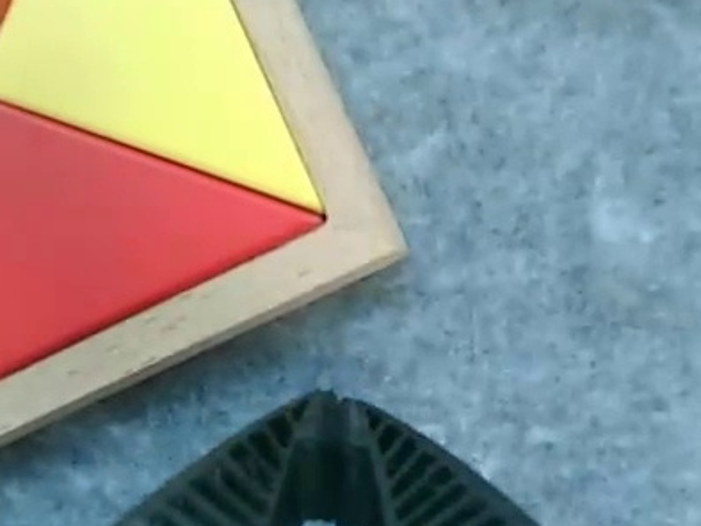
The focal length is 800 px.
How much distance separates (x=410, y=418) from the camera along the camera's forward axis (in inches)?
5.31

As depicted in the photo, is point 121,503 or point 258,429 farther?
point 121,503

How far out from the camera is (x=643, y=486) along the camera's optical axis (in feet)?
0.41

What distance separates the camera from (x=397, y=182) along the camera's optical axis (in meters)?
0.14

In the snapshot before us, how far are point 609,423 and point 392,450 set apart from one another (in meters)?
0.04

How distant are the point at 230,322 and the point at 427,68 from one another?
56 millimetres

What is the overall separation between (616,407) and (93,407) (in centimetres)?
9.1

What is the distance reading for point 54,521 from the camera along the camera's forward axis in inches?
5.74

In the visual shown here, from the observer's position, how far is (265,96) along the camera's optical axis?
0.14 meters

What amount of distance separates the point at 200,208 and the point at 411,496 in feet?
0.21

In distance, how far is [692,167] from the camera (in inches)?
5.11

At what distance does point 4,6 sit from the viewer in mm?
154

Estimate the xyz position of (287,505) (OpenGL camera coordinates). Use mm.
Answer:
(-8, -32, -106)

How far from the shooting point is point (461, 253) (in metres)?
0.14

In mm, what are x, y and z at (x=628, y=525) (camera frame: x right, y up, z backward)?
(44, -42, -125)

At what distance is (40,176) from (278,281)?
0.05 m

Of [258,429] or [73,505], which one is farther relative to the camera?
[73,505]

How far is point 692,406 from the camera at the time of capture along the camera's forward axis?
4.94 inches

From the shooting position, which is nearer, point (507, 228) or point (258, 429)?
point (258, 429)

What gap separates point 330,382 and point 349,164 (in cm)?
3.8

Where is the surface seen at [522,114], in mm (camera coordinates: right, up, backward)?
(30, 26, -137)
